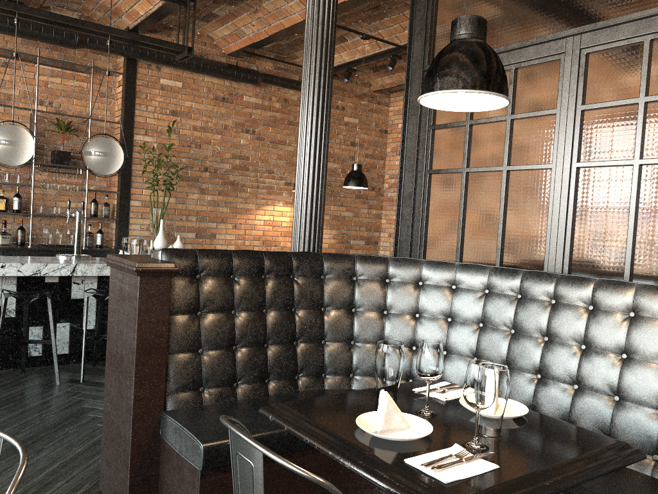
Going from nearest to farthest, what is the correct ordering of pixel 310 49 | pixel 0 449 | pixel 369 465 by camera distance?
pixel 0 449
pixel 369 465
pixel 310 49

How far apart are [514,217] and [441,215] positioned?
1.89ft

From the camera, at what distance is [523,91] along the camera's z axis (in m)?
3.33

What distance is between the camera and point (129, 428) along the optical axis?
2453 mm

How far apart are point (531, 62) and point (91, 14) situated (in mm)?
5556

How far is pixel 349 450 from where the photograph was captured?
1581mm

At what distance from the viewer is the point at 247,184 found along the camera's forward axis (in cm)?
779

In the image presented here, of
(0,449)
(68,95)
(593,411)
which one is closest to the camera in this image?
(0,449)

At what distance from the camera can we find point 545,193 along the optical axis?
10.5 ft

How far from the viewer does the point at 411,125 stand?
160 inches

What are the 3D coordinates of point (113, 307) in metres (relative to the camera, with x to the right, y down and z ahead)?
(-1.02, 0.28, 2.69)

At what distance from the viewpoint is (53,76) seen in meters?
6.65

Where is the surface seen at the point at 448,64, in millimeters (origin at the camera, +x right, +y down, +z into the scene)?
(360, -552, 1721)

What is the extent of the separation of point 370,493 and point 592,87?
233 cm

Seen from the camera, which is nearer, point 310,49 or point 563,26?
point 563,26

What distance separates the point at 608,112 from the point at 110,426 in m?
2.90

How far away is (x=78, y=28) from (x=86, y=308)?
2.46 meters

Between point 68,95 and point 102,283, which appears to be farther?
point 68,95

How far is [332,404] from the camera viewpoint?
1936 mm

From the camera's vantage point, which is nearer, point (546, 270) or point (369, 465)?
point (369, 465)

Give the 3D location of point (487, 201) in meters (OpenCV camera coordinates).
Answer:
(0.98, -0.28, 3.51)

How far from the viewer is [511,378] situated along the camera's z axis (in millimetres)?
2696

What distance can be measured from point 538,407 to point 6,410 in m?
3.33
